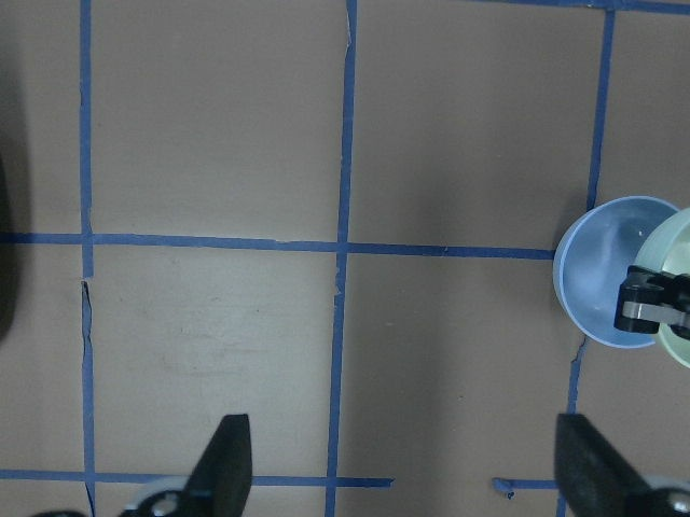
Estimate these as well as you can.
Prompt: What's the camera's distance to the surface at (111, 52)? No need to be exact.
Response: In this image, the depth of the surface at (111, 52) is roughly 0.45 meters.

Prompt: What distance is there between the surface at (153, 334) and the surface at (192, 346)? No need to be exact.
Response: A straight line from the surface at (153, 334) to the surface at (192, 346) would be 0.04 meters long.

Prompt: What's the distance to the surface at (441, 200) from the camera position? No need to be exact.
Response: The surface at (441, 200) lies at roughly 0.48 meters from the camera.

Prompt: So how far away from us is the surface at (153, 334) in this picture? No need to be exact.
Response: The z-distance from the camera to the surface at (153, 334) is 0.50 meters.

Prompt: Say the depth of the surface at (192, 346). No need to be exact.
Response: The surface at (192, 346) appears at a camera distance of 0.50 meters.

